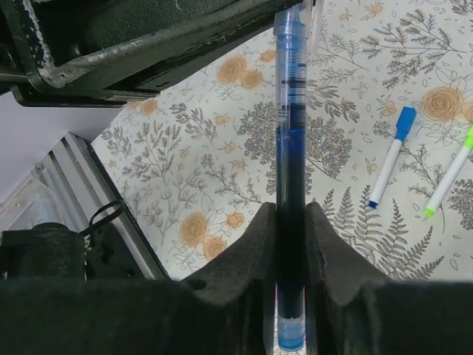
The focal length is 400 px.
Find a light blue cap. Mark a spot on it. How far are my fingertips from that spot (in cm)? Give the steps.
Where the fingertips would meet: pixel (290, 211), depth ~ 14.9 cm
Light blue cap: pixel (406, 121), depth ~ 39.0 cm
Forward = object depth - fingertip depth = 39.0 - 14.9 = 24.1 cm
Right of the fingertips ~ 11.3 cm
Down from the fingertips ~ -5.9 cm
Straight-line distance = sqrt(forward**2 + right**2 + down**2) = sqrt(24.1**2 + 11.3**2 + (-5.9)**2) = 27.3 cm
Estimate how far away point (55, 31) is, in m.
0.11
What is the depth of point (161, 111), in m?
0.56
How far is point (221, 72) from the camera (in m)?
0.54
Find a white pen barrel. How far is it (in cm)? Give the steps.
Pixel: (390, 162)
Opposite edges: (371, 206), (399, 140)
Span in the image = sqrt((399 - 371)**2 + (206 - 140)**2) = 72 px
Actual span ~ 7.1 cm
Depth = focal length * actual span / span in the image = 400 * 7.1 / 72 = 39.4 cm
